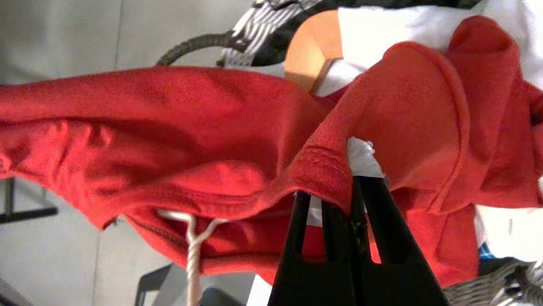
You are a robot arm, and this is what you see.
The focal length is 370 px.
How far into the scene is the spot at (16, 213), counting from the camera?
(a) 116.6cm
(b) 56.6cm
(a) 116.6cm
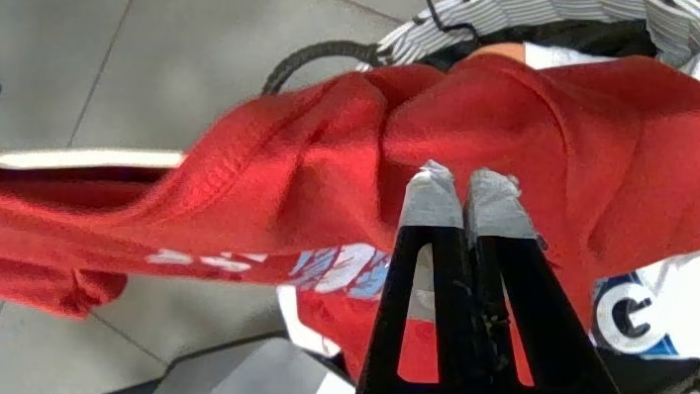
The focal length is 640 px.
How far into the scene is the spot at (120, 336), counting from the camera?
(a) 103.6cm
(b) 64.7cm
(a) 103.6cm
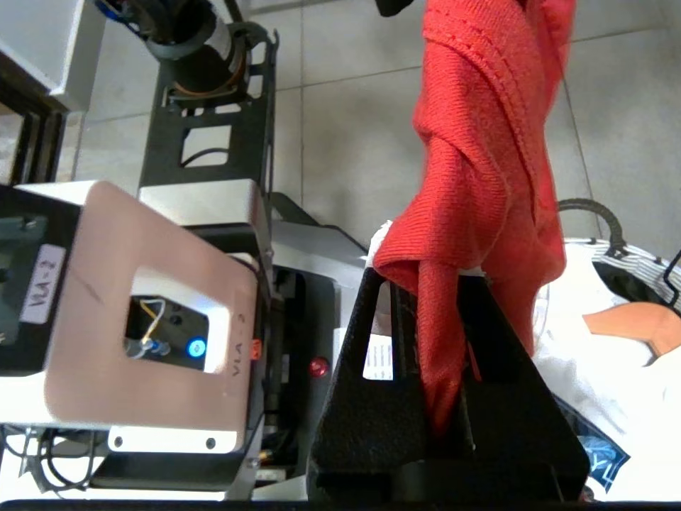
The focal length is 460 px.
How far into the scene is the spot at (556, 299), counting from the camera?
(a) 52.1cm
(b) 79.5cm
(a) 52.1cm
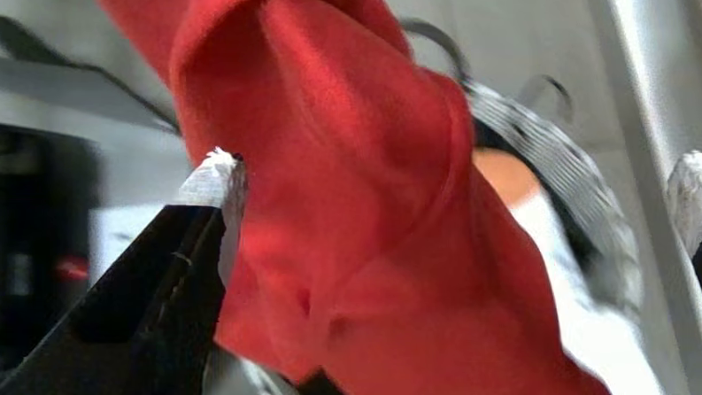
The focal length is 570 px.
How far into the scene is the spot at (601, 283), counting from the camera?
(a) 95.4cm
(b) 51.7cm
(b) 51.7cm
